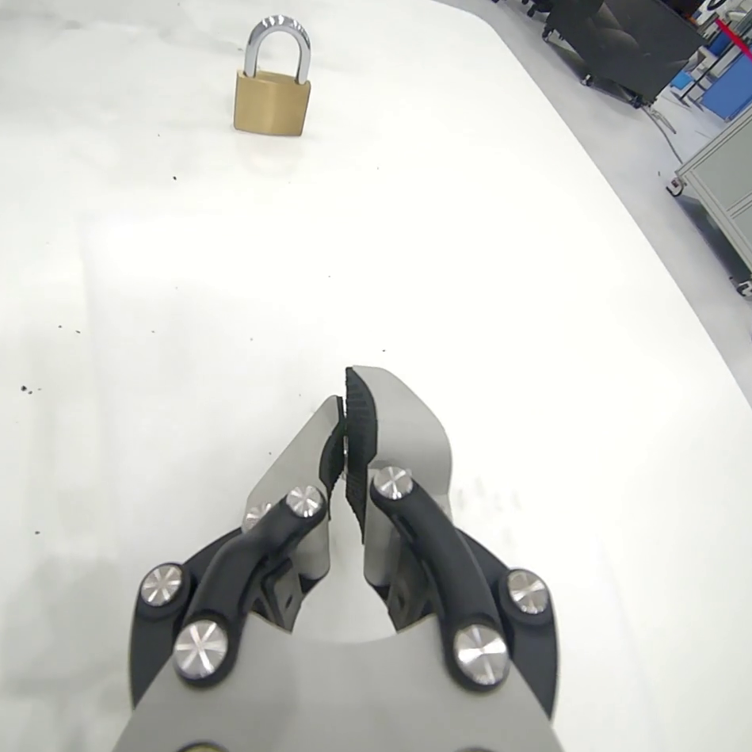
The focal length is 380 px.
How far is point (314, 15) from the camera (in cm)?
34.5
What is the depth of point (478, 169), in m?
0.302
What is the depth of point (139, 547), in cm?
13.1
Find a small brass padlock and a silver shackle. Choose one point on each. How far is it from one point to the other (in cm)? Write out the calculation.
Small brass padlock: pixel (272, 102), depth ~ 23.2 cm
Silver shackle: pixel (272, 24), depth ~ 20.1 cm
Offset across the image ~ 2.5 cm
Depth offset = 23.2 - 20.1 = 3.1 cm
Straight-line distance = sqrt(offset across the image**2 + depth offset**2) = sqrt(2.5**2 + 3.1**2) = 4.0 cm
